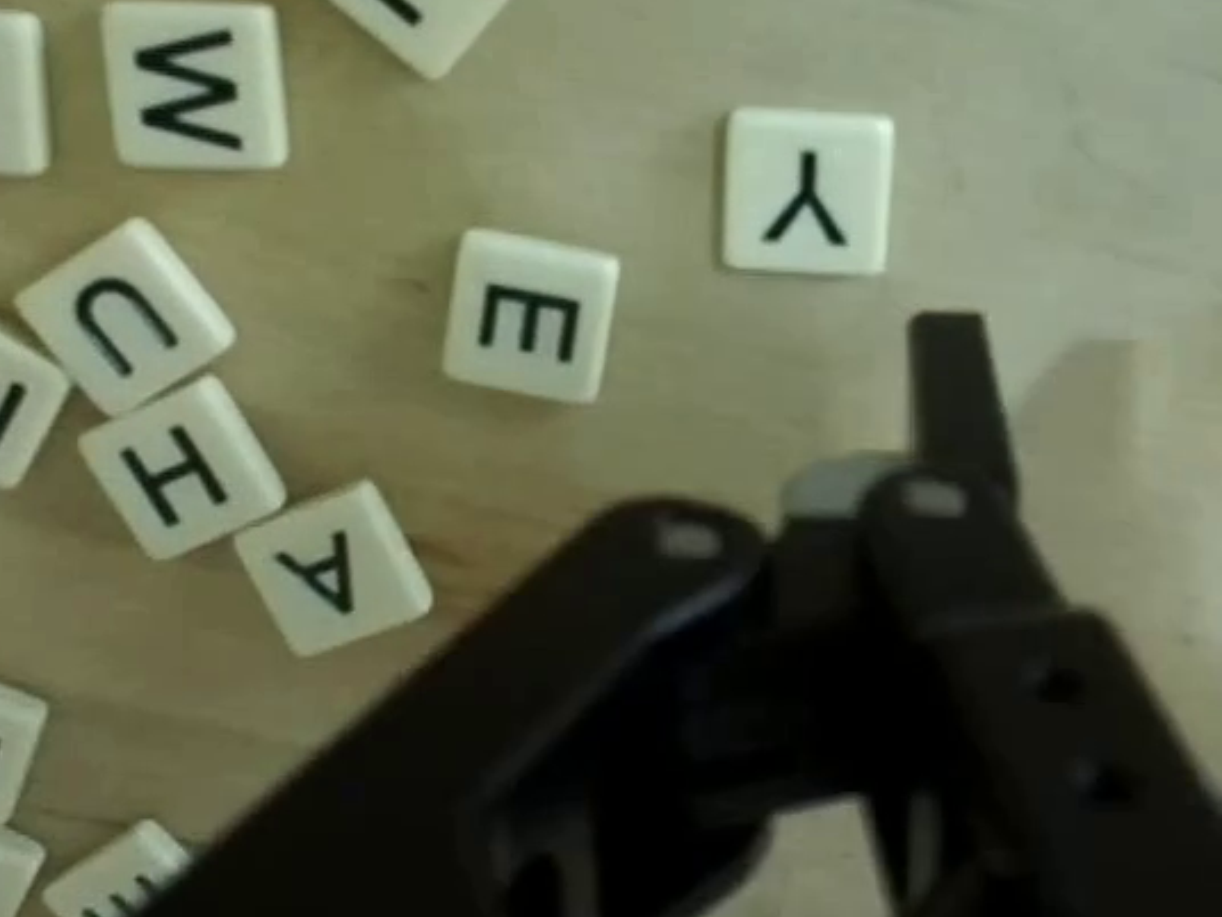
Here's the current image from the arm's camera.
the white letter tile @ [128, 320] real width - 1.9 cm.
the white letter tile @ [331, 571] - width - 1.9 cm.
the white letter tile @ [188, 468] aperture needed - 2.0 cm.
